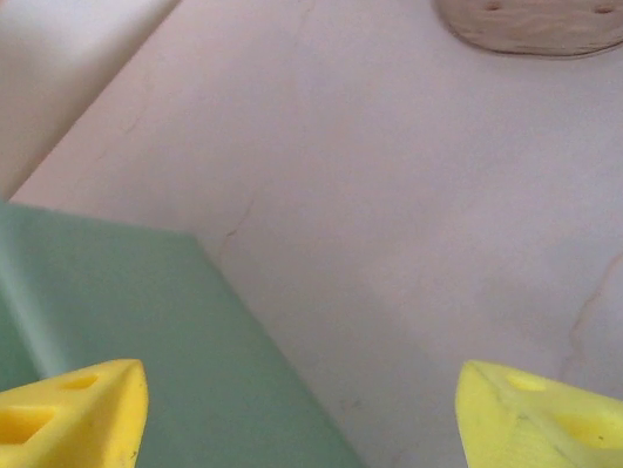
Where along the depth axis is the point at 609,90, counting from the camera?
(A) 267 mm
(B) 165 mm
(A)
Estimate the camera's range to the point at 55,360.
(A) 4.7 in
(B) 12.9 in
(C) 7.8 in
(C)
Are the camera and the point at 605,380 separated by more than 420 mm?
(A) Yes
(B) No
(B)
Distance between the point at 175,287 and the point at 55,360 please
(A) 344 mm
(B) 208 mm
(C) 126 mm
(C)
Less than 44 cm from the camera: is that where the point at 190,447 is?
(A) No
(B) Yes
(B)
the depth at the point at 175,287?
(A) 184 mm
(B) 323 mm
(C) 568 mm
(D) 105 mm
(B)
